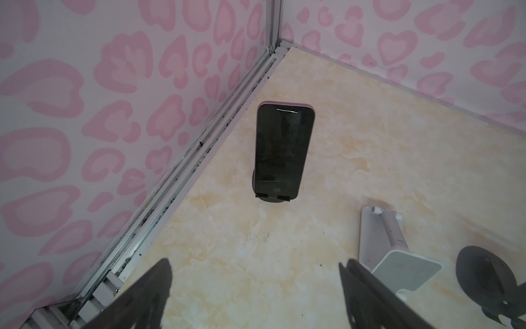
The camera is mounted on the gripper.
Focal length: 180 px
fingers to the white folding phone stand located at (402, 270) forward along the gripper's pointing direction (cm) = 9.4
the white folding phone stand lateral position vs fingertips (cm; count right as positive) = 19.5
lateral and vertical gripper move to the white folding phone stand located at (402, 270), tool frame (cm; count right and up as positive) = 19.5, -13.6
